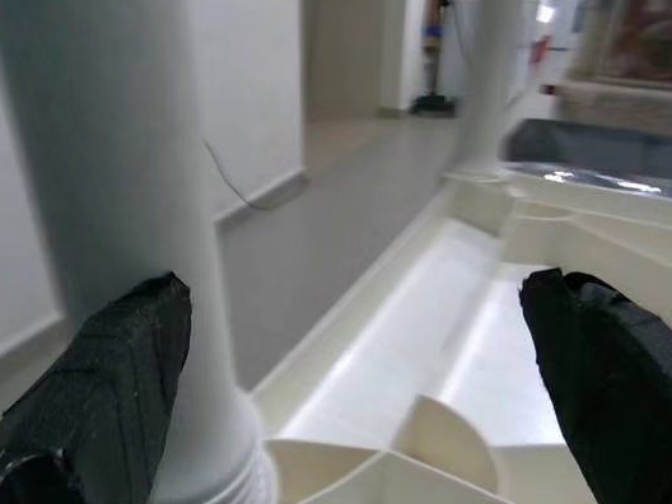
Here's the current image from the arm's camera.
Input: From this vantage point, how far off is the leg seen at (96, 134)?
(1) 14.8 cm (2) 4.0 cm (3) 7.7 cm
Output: 3
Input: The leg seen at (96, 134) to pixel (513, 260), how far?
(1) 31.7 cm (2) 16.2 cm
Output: 1
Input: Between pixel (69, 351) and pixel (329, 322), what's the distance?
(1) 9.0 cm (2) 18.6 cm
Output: 2
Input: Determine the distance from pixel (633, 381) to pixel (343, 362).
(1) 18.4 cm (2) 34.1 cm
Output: 1
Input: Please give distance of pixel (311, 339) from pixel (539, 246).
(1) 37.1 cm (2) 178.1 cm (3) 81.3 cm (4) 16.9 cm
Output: 4
